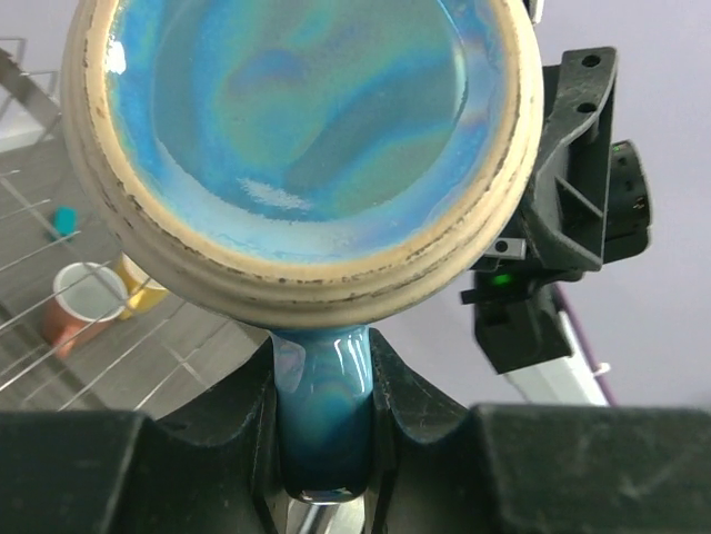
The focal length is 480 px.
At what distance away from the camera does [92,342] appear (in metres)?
0.634

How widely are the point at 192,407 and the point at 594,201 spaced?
19.5 cm

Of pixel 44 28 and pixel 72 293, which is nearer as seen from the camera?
pixel 72 293

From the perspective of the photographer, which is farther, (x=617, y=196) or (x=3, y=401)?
(x=3, y=401)

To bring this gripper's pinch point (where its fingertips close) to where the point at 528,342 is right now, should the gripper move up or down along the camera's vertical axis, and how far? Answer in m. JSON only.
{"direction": "down", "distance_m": 0.033}

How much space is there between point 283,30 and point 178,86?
0.020m

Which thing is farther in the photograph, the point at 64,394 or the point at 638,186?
the point at 64,394

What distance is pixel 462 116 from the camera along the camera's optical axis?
0.264 feet

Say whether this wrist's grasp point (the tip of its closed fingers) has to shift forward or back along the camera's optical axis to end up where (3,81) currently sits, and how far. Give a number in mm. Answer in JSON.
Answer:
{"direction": "forward", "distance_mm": 183}

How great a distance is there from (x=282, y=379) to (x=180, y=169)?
0.143 ft

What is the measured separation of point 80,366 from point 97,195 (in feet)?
2.085

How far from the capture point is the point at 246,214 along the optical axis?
7.8 cm

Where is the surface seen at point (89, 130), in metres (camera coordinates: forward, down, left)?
(0.073, -0.021, 0.042)

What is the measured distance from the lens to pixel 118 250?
74.2 centimetres

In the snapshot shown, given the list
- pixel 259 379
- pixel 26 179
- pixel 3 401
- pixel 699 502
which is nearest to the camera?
pixel 699 502

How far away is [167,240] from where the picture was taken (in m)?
0.072

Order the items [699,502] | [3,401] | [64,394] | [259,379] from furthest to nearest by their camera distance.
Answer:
[64,394] > [3,401] > [259,379] > [699,502]

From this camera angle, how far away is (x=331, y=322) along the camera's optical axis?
78 mm

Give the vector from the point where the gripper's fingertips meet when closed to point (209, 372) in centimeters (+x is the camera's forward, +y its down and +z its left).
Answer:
(59.2, 14.6, 22.0)

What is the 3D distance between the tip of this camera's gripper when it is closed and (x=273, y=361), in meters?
0.054

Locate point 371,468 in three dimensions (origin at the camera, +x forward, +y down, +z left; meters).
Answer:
(0.075, 0.031, -0.002)

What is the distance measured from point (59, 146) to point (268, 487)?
87.5 cm

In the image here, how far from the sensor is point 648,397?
2.429 feet

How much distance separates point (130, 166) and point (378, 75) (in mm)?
43

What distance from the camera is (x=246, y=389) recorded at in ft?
0.289

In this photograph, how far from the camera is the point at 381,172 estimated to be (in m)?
0.081

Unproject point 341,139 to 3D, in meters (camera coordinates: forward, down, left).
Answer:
(0.082, -0.022, 0.002)
